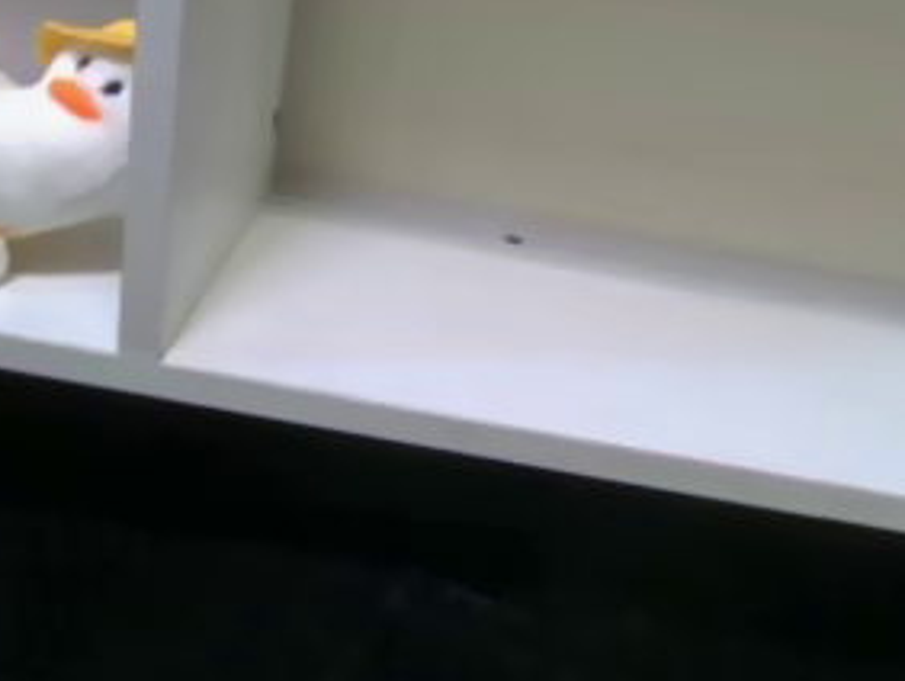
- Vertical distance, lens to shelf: 15 centimetres
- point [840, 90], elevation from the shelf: 8 centimetres
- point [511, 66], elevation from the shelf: 7 centimetres
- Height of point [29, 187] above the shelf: 4 centimetres
